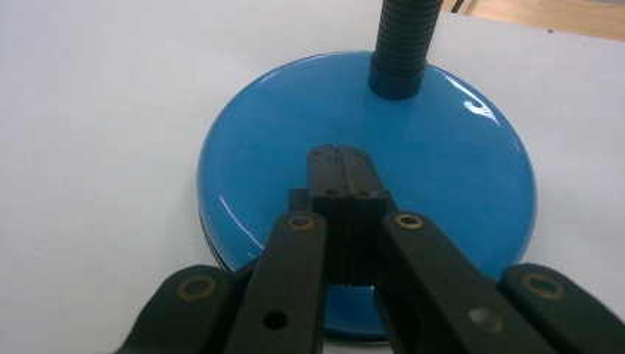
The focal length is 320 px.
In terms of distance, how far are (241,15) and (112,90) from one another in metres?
0.109

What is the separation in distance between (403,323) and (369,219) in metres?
0.024

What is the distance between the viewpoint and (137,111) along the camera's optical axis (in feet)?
0.592

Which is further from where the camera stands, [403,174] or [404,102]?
[404,102]

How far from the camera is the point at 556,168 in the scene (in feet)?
0.506

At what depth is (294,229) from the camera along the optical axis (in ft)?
0.234

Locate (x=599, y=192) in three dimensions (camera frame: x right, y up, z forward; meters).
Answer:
(0.132, -0.007, 0.146)

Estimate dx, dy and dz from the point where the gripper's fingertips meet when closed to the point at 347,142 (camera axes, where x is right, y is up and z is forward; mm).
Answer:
(6, 21, 19)

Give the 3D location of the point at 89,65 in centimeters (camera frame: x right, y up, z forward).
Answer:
(-14.4, 7.2, 20.6)

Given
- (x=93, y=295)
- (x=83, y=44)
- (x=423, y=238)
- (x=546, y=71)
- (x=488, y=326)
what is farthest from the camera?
(x=83, y=44)

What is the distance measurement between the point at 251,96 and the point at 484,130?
104 millimetres

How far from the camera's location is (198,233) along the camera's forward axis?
0.136 m

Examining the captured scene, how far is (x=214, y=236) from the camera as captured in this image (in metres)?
0.117

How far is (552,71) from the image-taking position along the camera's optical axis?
0.198m

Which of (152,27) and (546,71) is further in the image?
(152,27)

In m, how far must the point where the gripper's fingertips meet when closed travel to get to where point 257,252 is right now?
0.033

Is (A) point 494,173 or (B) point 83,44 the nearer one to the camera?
(A) point 494,173

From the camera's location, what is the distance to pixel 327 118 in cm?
13.9

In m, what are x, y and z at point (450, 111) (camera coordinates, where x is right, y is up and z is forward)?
(0.062, 0.029, 0.142)

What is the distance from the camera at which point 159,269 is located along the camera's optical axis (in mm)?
127

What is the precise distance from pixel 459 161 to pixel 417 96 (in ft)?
0.126

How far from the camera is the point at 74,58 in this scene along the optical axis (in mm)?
211

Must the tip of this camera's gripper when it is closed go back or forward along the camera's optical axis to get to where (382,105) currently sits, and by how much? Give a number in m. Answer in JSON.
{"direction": "forward", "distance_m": 0.032}

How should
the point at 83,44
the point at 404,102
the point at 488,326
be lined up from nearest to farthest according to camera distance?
the point at 488,326
the point at 404,102
the point at 83,44

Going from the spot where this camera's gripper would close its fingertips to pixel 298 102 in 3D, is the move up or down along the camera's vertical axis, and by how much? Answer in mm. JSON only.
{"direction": "up", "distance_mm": 40}

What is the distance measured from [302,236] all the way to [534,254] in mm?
112

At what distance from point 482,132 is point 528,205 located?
0.035 meters
